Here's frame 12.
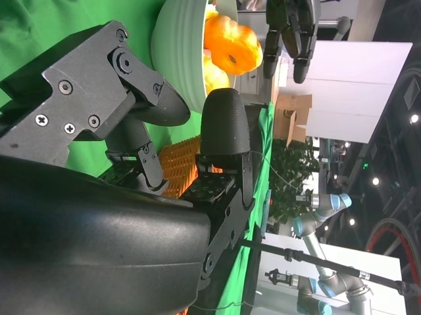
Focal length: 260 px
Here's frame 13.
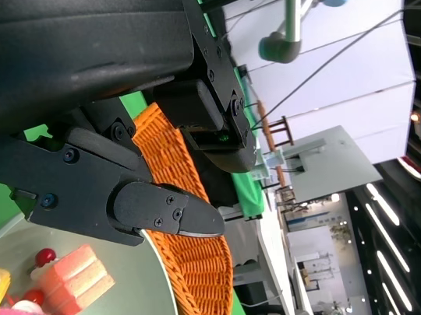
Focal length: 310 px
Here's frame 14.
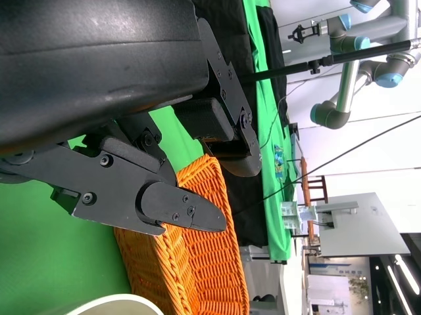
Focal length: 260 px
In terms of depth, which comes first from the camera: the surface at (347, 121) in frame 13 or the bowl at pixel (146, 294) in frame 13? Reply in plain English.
The bowl at pixel (146, 294) in frame 13, by the look of it.
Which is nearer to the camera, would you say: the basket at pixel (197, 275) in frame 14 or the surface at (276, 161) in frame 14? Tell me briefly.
Going with the basket at pixel (197, 275) in frame 14.
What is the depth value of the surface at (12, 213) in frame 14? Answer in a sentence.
That's 200 millimeters.
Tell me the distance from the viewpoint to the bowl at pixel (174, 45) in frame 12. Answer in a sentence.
That's 319 millimeters.
